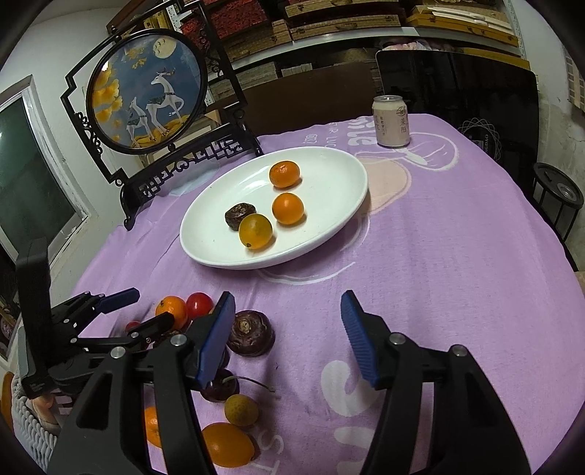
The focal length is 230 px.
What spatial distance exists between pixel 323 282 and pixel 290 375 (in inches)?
3.47

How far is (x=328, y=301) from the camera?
18.4 cm

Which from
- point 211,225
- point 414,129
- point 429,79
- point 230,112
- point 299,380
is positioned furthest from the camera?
point 429,79

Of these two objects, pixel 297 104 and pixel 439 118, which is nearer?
pixel 439 118

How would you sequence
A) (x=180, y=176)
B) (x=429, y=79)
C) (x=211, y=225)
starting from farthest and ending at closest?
(x=429, y=79) → (x=180, y=176) → (x=211, y=225)

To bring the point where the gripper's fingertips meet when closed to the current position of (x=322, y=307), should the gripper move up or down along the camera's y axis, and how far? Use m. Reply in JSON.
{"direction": "down", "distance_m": 0.021}

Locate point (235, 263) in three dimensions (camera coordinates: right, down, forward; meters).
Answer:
(-0.049, 0.022, 0.198)

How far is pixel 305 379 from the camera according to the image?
14.1 centimetres

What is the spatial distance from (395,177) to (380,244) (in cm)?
12.6

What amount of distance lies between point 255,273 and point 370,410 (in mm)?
171

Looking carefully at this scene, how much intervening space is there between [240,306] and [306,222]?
0.392 ft

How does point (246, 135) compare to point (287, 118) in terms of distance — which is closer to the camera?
point (246, 135)

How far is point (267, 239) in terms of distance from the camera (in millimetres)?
236

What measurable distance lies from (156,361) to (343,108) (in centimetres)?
113.8

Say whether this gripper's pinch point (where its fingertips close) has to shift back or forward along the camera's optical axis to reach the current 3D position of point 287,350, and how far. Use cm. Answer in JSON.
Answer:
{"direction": "forward", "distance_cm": 3.3}

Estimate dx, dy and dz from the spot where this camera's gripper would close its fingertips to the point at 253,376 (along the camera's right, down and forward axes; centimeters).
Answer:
(-2.9, 7.2, 2.3)

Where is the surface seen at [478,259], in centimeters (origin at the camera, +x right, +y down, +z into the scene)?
(17.3, 1.9, 15.1)

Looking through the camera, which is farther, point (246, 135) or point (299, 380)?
point (246, 135)

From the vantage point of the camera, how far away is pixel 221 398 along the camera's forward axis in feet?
0.420

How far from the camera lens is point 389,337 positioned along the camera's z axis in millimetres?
76

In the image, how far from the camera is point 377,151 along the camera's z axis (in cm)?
35.3

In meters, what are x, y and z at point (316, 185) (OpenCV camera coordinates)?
(0.038, -0.076, 0.312)

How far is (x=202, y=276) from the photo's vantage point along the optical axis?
0.254 metres

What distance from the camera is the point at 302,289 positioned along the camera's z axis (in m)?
0.202

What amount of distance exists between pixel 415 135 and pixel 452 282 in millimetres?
331

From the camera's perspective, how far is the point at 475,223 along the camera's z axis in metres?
0.177

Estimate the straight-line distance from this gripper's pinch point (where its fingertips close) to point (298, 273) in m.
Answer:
0.088
